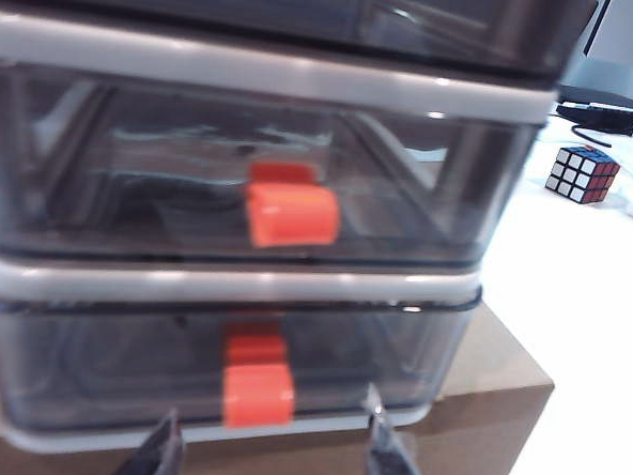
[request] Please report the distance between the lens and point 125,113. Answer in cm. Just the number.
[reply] 10.3
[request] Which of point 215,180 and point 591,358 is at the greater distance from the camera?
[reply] point 591,358
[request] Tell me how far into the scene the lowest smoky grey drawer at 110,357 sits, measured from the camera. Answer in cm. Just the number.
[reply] 13.0
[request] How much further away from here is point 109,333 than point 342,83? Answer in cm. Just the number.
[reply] 2.1
